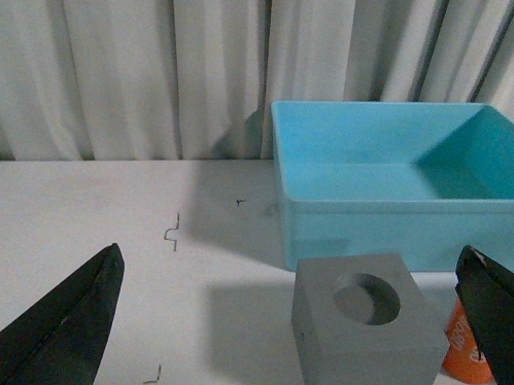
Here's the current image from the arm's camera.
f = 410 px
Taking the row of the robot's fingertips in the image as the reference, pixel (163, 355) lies below it.
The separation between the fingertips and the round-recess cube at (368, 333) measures 20.7cm.
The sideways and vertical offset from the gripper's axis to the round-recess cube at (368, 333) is 7.4cm right and 16.5cm down.
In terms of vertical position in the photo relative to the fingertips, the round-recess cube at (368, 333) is further down.
